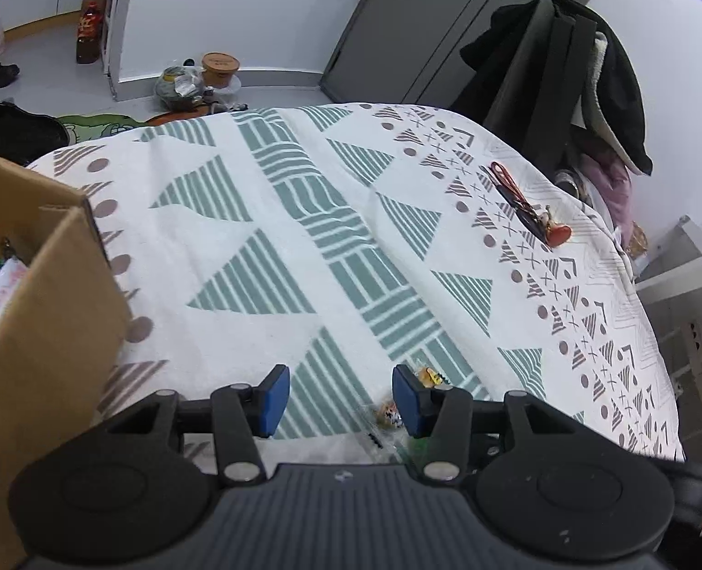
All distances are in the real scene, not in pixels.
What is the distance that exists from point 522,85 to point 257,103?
96.8 centimetres

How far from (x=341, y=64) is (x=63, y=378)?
1.550 metres

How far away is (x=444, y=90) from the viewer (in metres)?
1.007

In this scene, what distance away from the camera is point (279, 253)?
222mm

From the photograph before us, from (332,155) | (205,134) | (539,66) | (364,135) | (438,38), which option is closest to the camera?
(205,134)

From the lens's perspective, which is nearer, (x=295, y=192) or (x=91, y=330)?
(x=91, y=330)

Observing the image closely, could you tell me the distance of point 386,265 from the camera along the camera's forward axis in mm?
254

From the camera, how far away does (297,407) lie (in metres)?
0.173

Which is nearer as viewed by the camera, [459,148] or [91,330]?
[91,330]

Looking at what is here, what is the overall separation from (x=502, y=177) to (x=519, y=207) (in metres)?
0.059

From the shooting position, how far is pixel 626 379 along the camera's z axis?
0.320 metres

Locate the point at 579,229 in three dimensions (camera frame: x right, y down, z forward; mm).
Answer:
(360, -89, 444)

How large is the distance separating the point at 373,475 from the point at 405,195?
28.6 centimetres

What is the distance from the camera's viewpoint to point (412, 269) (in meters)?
0.262

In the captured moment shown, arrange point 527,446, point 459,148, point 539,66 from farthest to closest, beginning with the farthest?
point 539,66
point 459,148
point 527,446

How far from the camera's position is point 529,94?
509 millimetres

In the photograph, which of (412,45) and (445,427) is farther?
(412,45)

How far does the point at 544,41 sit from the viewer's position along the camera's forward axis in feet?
1.431

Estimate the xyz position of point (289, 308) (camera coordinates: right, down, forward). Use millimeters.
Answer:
(-37, 14, 204)

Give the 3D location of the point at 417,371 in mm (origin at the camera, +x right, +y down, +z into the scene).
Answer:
(44, 57, 216)

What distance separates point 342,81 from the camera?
1.301 m

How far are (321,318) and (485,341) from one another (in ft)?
0.428

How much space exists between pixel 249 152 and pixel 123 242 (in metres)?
0.135
